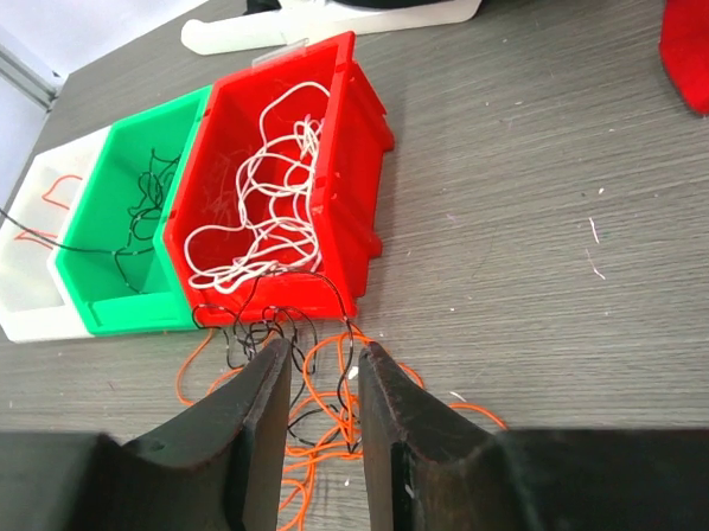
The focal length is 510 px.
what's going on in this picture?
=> a two-fingered gripper is reaching toward tangled orange and black cords in front of a row of colored bins, some with cords in them.
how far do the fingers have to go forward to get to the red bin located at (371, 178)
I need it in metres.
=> Something like 0.201 metres.
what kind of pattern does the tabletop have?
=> grey wood grain
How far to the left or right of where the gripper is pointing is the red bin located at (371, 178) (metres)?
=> I'd say 0.031 metres to the right.
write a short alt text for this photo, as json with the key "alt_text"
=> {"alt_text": "a dark gripper over a tangle of orange and black cords, next to white, green and red bins on a grey wood-grain surface"}
